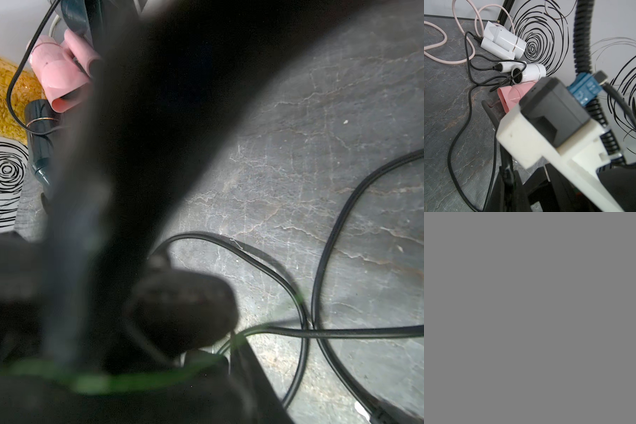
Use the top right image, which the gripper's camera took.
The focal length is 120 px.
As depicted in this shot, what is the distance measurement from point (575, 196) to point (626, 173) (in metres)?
0.046

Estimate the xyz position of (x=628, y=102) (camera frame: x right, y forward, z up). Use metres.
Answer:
(0.335, 0.484, 0.013)

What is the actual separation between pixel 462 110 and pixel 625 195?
27.7 cm

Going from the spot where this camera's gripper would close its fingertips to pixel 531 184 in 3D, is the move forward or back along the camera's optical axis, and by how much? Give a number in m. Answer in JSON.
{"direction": "forward", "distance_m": 0.026}

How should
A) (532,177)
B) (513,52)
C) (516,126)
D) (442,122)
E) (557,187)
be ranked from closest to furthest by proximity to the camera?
(516,126) → (557,187) → (532,177) → (442,122) → (513,52)

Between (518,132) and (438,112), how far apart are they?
0.244m

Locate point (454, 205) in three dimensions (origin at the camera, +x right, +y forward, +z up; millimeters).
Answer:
(-125, 175, -153)

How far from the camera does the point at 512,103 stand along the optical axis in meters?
0.310

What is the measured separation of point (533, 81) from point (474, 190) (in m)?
0.298

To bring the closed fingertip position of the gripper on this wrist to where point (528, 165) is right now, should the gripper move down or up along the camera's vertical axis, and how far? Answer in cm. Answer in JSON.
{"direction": "up", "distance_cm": 2.0}

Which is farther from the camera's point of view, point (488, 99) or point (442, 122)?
point (488, 99)

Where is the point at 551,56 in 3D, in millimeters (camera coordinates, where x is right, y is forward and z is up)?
(88, 558, 204)

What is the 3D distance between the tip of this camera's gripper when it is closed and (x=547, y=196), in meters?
0.048

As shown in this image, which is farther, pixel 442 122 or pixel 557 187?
pixel 442 122

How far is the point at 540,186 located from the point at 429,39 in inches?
16.07

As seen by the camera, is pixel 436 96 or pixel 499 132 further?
pixel 436 96

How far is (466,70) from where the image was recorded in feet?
1.024

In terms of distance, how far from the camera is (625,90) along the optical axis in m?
0.475

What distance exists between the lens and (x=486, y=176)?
0.226 metres

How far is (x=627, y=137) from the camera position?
0.527 meters

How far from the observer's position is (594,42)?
46.9cm

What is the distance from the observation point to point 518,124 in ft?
0.199

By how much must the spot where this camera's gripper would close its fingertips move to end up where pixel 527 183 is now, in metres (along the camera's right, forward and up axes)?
(0.014, 0.030, -0.024)

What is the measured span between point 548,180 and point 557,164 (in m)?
0.058

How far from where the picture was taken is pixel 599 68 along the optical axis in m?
0.488

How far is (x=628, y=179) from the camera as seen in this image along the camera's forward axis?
10.6 centimetres

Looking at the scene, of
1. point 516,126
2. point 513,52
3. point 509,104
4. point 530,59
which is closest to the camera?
point 516,126
